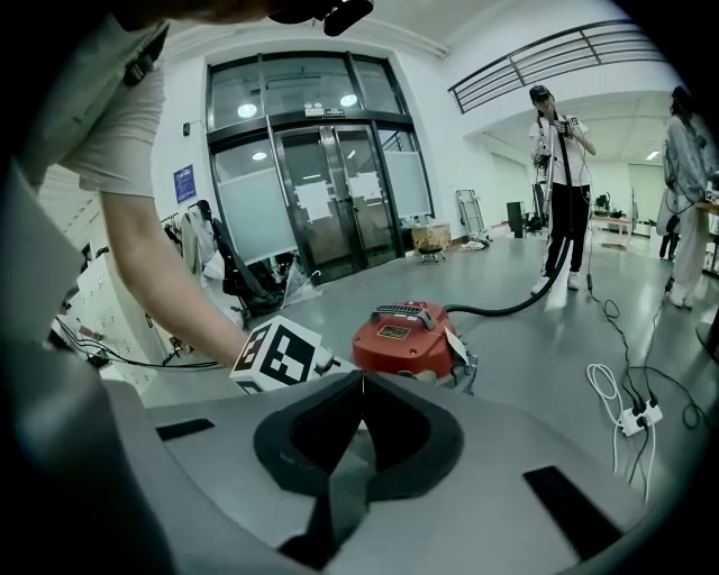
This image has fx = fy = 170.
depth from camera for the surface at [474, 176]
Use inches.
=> about 116 in
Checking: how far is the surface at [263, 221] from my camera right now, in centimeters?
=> about 214 cm
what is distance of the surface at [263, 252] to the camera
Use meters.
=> about 2.24 m
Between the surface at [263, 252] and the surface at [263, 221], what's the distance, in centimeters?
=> about 44 cm
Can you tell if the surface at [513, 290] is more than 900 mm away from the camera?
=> yes
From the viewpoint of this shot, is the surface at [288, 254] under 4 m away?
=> yes
